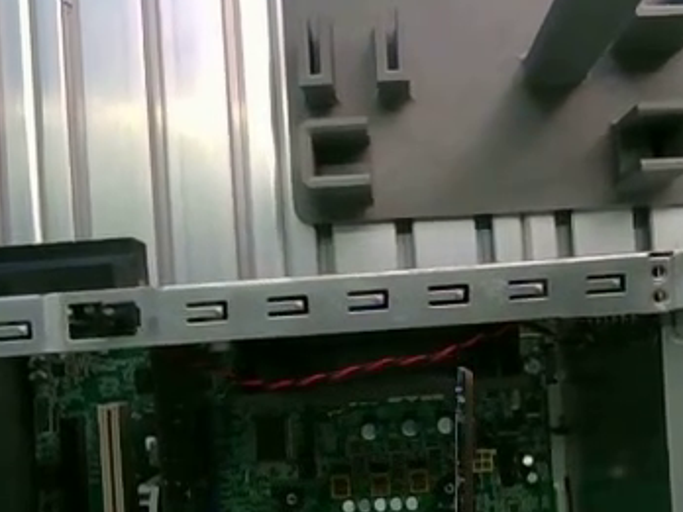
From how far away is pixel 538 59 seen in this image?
0.36 meters

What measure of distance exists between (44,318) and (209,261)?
172 mm

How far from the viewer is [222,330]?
0.21 meters

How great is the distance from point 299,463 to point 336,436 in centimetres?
2.2

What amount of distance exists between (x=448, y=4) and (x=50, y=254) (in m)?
0.23

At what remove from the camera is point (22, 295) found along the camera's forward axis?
0.785 feet

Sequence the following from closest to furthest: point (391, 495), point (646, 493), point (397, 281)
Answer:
point (397, 281) → point (646, 493) → point (391, 495)

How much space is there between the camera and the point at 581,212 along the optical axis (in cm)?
38.0

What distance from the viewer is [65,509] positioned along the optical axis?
0.36 m

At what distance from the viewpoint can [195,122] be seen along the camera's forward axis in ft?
1.30

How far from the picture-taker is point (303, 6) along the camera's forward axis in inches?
15.53

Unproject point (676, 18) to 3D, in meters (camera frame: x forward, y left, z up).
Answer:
(0.349, -0.151, 0.107)

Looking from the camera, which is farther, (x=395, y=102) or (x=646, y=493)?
(x=395, y=102)

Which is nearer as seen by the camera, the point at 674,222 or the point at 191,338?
the point at 191,338

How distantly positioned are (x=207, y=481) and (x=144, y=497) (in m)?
0.05

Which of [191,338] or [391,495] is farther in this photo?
[391,495]

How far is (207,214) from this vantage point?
0.39 metres

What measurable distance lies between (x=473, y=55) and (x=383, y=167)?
7.1 centimetres

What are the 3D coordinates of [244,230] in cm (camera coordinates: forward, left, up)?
(39.0, 4.6, 1.2)

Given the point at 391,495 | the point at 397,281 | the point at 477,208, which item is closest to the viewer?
the point at 397,281

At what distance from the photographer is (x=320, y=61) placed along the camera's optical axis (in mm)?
370

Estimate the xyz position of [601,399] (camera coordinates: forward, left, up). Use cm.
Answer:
(30.0, -10.4, -5.7)

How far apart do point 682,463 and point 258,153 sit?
25.1cm
